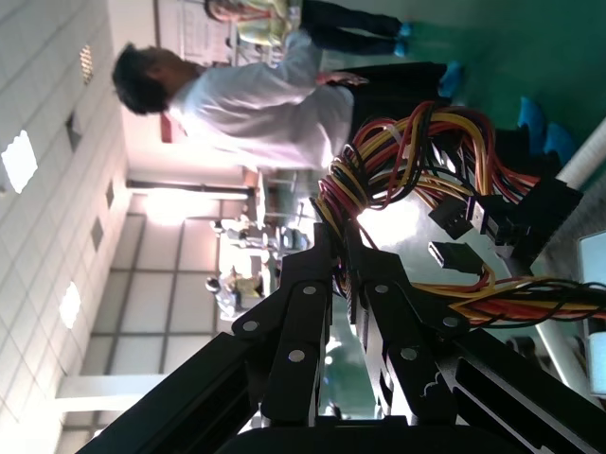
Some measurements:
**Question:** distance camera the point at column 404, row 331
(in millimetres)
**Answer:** About 101 millimetres.

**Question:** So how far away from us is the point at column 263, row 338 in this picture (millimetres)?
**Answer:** About 103 millimetres.

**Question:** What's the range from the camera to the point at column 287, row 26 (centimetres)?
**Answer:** About 251.0 centimetres.

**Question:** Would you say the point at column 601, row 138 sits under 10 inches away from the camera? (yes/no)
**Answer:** No.

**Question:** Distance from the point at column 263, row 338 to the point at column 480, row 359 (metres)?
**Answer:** About 0.052 metres.

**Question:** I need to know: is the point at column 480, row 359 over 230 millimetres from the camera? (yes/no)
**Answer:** No.

